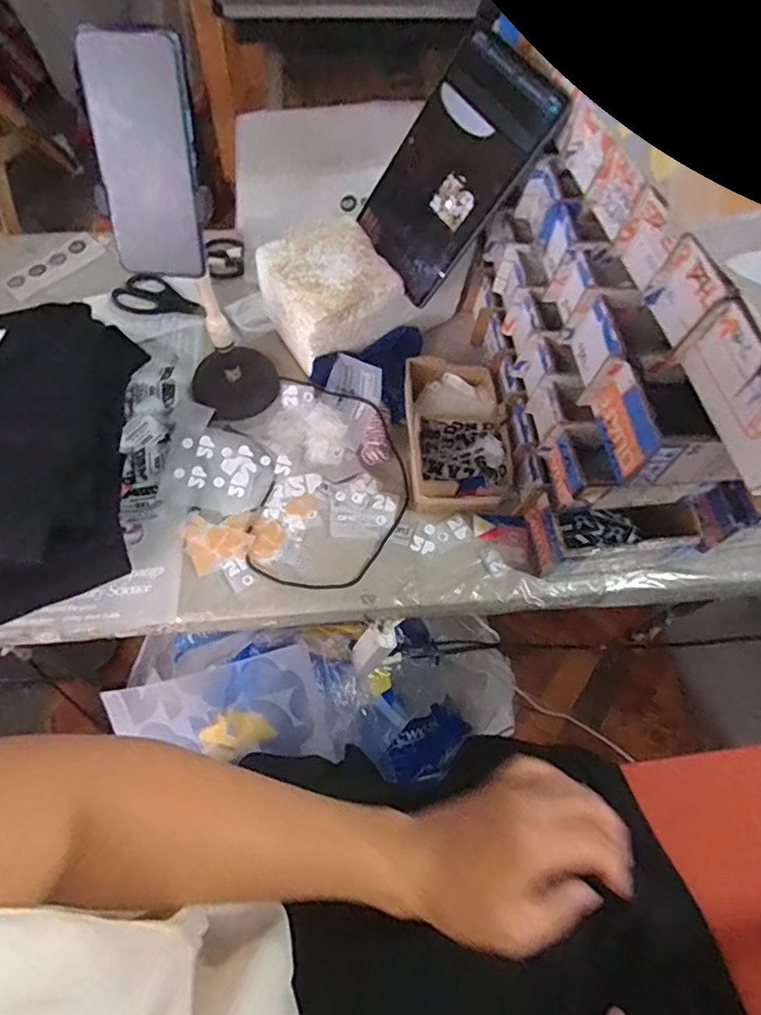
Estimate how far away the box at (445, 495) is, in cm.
68.8
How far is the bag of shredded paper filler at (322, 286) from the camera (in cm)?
73.3
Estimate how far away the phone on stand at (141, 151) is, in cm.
45.2
